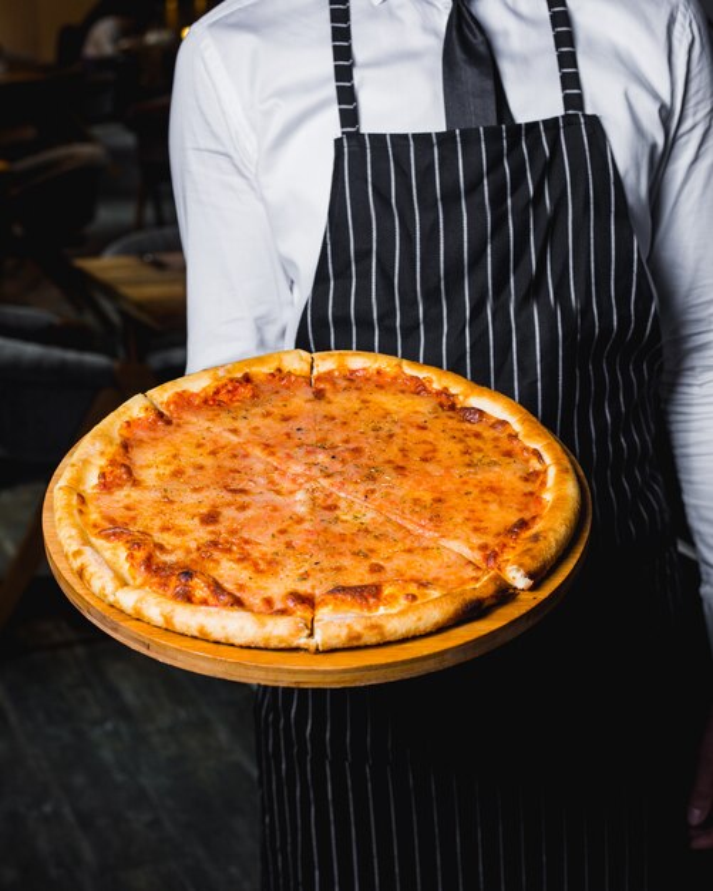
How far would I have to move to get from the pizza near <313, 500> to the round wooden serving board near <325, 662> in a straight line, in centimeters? About 15.9cm.
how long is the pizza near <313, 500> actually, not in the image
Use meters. close to 0.339m
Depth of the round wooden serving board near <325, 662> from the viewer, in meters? About 1.038m.
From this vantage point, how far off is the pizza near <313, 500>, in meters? The depth is 1.169m.
